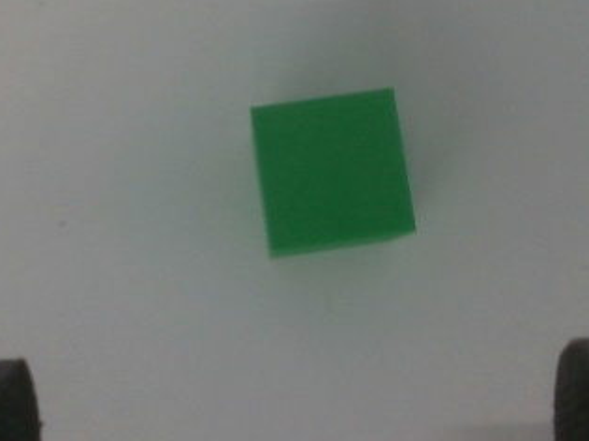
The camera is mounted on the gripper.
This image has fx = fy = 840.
[request] What's the depth to the surface at [144, 397]? Measure in mm. Roughly is fine.
[reply] 321 mm
[request] Find the depth of the surface at [227, 204]. Measure in mm. Roughly is fine.
[reply] 330 mm
[request] the depth at the surface at [116, 210]? Measure in mm. Roughly is fine.
[reply] 329 mm
[request] how far is the surface at [408, 363] from the surface at [350, 232] in real life
Measure in mm. Roughly is fine.
[reply] 75 mm
